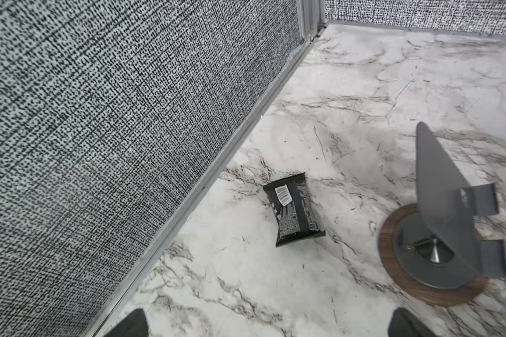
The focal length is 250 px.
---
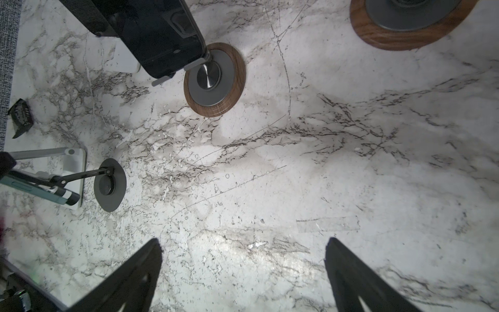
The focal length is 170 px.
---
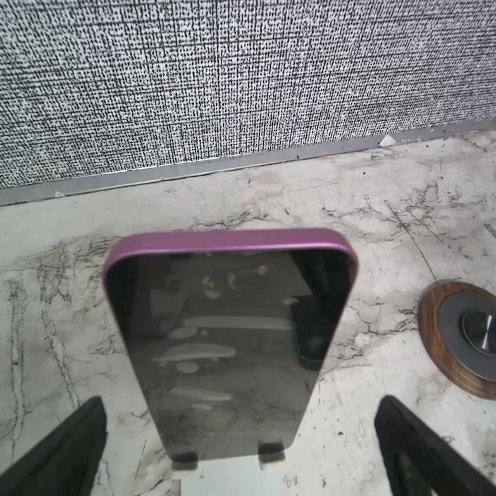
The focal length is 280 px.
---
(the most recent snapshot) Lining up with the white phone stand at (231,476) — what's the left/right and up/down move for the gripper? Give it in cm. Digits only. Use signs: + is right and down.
[-0.4, 11.9]

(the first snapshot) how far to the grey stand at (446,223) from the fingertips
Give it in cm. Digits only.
12.8

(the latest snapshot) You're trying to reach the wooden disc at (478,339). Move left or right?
right

